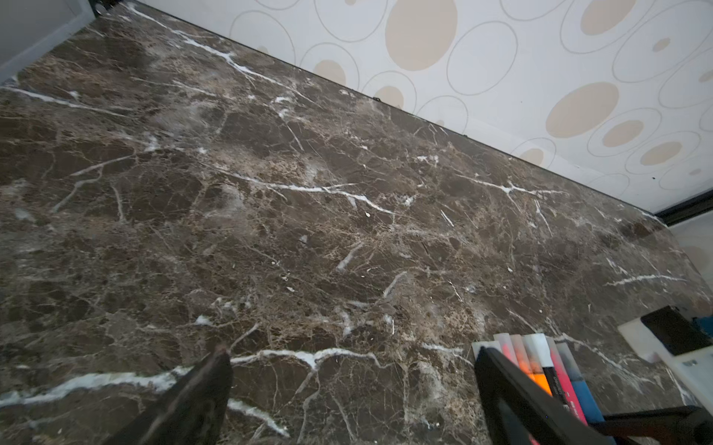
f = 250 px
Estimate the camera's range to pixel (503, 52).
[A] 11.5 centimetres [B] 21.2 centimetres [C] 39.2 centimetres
C
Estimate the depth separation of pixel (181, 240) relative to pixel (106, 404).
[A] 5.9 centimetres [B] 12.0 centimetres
A
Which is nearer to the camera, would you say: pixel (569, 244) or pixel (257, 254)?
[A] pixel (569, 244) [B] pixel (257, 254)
B
